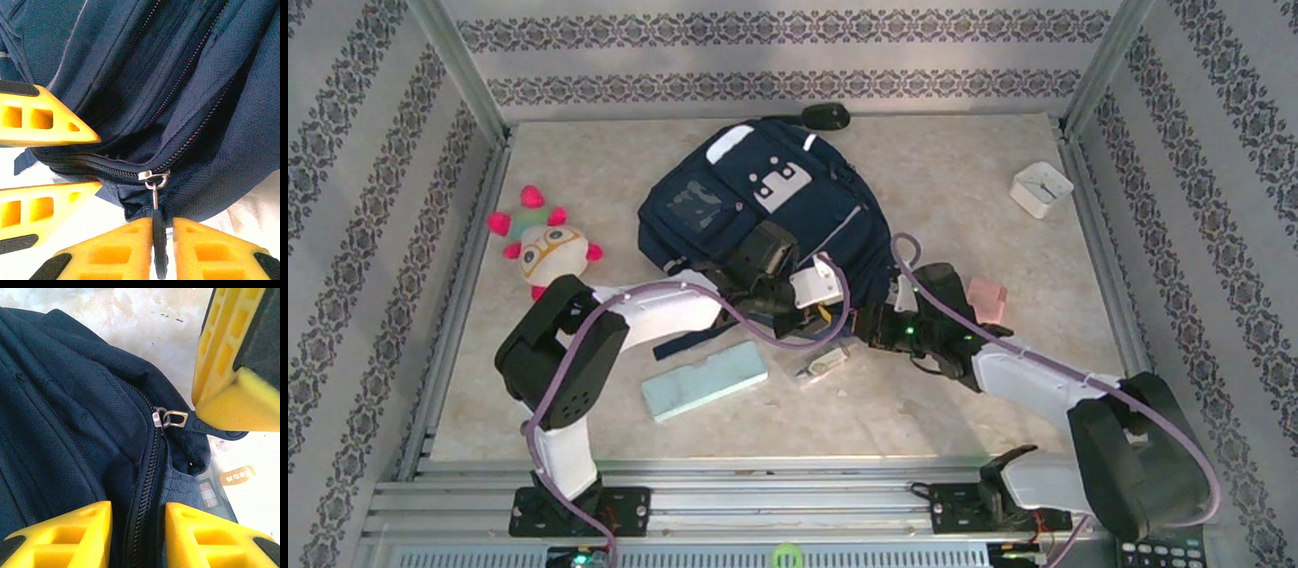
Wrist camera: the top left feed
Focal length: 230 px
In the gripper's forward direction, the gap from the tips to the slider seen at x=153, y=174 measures 0.5 inches.
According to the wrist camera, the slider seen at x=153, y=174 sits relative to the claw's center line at 0.7 inches up.
